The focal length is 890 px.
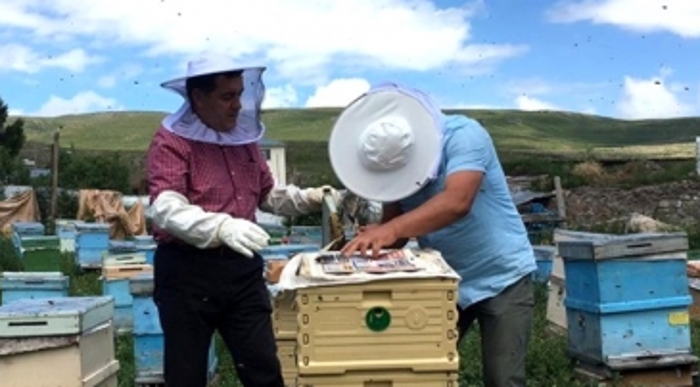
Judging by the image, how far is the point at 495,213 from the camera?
12.4 ft

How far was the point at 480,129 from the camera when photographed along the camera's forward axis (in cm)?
369

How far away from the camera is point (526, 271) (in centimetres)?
375

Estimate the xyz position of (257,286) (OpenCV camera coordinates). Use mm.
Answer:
(-406, 410, 3869)

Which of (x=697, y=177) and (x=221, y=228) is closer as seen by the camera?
(x=221, y=228)

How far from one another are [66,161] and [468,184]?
28706 mm

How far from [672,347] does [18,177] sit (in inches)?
1020

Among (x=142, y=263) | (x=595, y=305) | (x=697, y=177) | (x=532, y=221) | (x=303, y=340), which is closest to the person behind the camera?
(x=303, y=340)

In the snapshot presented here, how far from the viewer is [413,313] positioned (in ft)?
9.89

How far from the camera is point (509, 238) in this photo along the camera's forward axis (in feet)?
12.4

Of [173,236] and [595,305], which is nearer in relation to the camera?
[173,236]

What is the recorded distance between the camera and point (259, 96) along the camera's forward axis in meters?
3.95

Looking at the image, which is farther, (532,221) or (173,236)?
(532,221)

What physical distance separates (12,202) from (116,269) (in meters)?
15.2

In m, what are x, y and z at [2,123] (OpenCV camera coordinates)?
(-16.89, -3.41, 42.60)

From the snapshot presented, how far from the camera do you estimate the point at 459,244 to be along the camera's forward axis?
12.3ft

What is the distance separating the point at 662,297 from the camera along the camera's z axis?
6.03m

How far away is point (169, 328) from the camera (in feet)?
12.4

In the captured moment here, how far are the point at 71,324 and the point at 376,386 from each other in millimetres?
2073

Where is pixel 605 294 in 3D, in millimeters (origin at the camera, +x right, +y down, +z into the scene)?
(1699, 675, 5965)

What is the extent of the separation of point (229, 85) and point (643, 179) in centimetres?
2041

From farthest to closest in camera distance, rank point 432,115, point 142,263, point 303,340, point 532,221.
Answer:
point 532,221, point 142,263, point 432,115, point 303,340

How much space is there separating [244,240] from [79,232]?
12.6m
